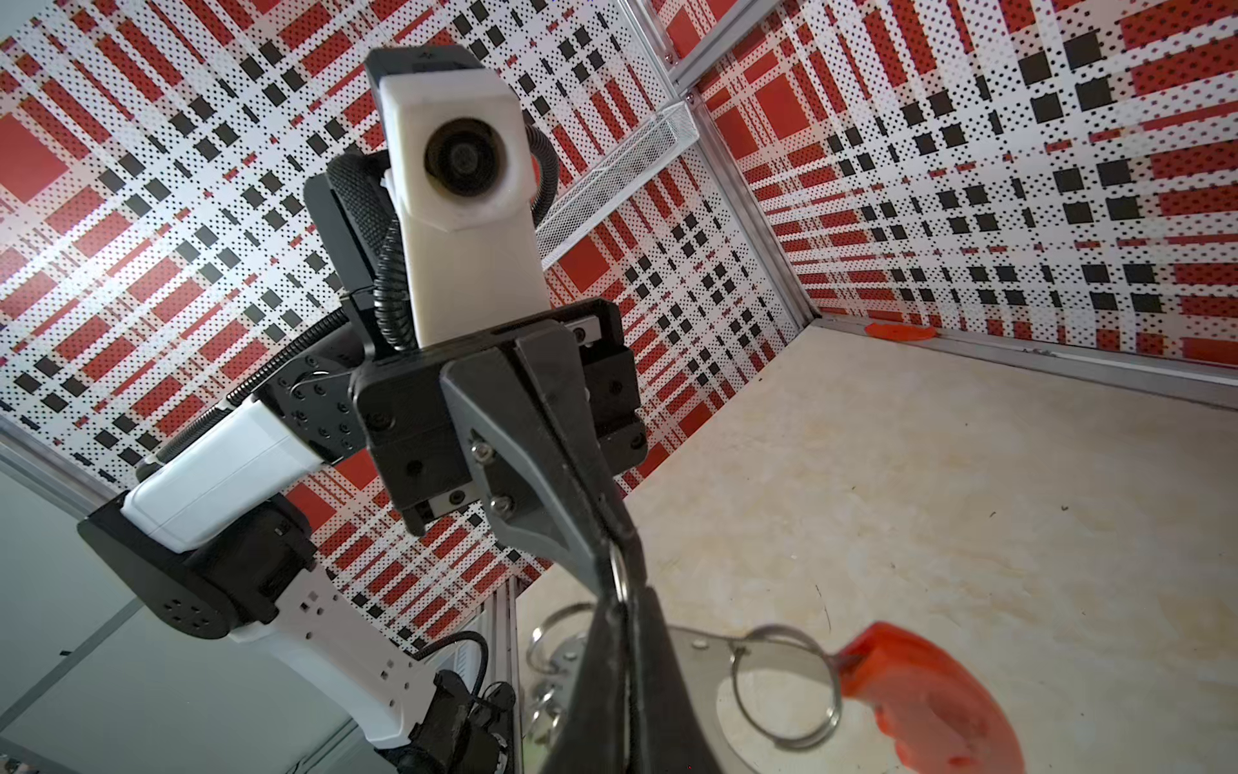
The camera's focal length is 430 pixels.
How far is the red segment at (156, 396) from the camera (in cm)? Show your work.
Real size ≈ 7.0 cm
Edge pixels: (137, 413), (177, 380)
Apparent size = √((177 - 137)² + (413 - 380)²) = 52 px
Depth = focal length × real size / apparent size = 430 × 7.0 / 52 = 57.9 cm
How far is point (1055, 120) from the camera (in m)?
0.368
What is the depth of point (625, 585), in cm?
9.3
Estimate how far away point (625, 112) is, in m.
0.710
